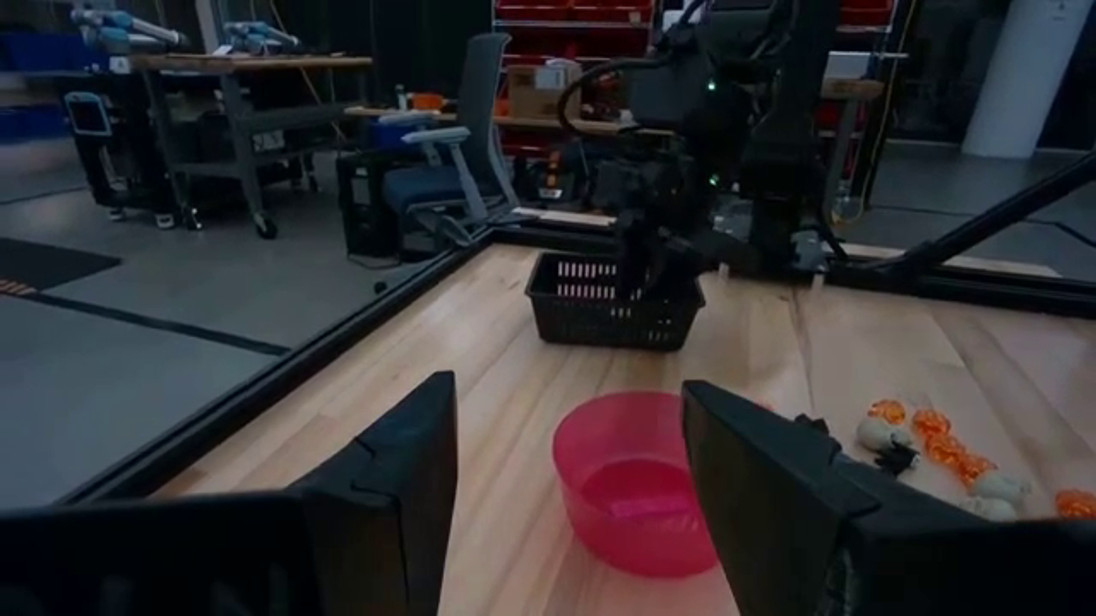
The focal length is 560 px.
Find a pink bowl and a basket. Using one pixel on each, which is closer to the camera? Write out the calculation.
Pink bowl: at (619, 444), depth ≈ 36.5 cm
Basket: at (584, 317), depth ≈ 49.2 cm
Comparison: 36.5 < 49.2
Closer to the camera: pink bowl
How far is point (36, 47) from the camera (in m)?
3.454
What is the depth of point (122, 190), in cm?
341.4
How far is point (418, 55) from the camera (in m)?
3.601
